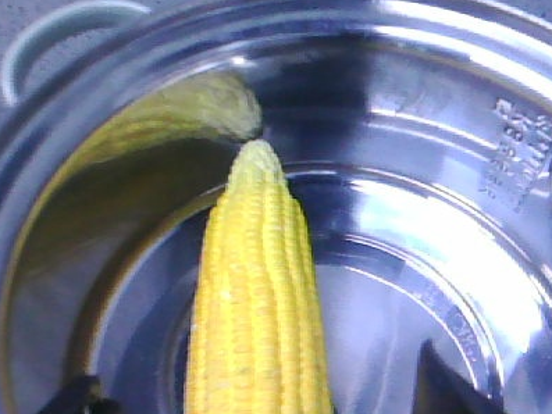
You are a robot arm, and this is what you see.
Input: Estimate how far from the lens point <476, 175> is.
Output: 27.3 centimetres
Input: Between point <447, 352> and point <434, 25>, what's closest to the camera?
Output: Point <434, 25>
Input: Next, the distance between point <100, 77> and point <281, 361>.
Output: 11.2 centimetres
Input: Say the depth of point <320, 395>.
Output: 21.9 centimetres
Input: What depth does the camera see point <100, 77> at?
Output: 23.0 centimetres
Input: Find the distance between point <281, 361> and the camera.
Output: 21.8 centimetres
